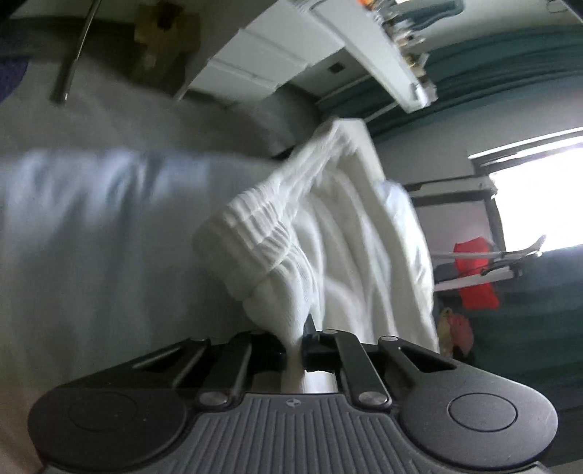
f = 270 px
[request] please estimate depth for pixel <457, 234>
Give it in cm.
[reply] 153.7 cm from the camera.
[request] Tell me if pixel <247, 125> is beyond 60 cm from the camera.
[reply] yes
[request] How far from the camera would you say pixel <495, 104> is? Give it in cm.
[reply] About 122.5 cm.
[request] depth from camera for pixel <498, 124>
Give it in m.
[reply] Approximately 1.262 m.
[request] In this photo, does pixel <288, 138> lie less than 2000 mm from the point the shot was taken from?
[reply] yes
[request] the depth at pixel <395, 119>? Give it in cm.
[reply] About 161.0 cm from the camera.
